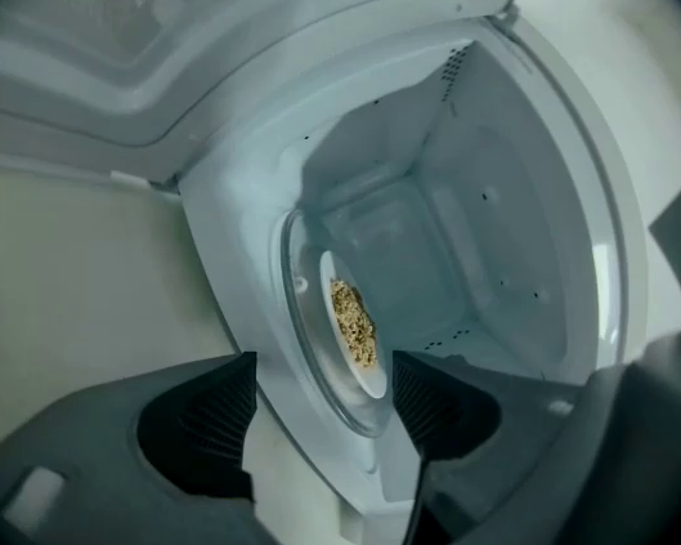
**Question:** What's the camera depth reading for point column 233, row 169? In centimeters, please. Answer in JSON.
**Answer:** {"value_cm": 10.5}

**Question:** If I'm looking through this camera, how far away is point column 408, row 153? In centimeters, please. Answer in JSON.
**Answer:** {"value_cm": 24.0}

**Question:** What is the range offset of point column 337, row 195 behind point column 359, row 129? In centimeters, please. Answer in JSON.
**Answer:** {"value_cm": 15.1}

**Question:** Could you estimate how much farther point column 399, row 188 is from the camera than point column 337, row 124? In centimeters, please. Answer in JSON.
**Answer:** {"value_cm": 18.5}

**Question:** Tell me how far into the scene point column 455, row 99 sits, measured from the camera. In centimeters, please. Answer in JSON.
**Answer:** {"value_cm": 10.5}

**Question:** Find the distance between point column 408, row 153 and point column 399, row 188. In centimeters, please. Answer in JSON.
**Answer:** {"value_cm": 8.2}

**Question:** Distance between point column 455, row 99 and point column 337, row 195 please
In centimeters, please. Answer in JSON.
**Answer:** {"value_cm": 22.1}

